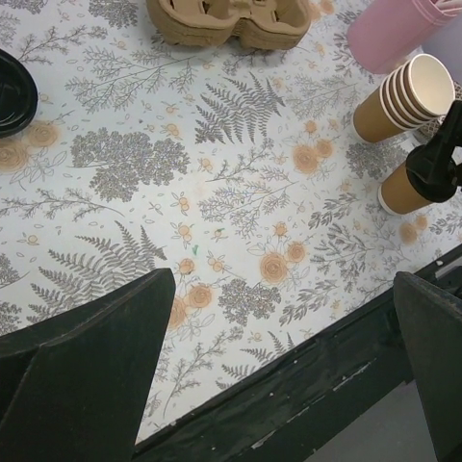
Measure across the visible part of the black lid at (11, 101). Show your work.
Real size ≈ 7.7 cm
Opposite edges: (11, 57), (11, 134)
Size in pixels = 134 - 57 = 77 px
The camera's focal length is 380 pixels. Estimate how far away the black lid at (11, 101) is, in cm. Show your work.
Distance = focal length * real size / size in pixels = 380 * 7.7 / 77 = 38.0 cm
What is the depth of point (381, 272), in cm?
59.5
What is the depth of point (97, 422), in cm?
9.1
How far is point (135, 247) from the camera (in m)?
0.432
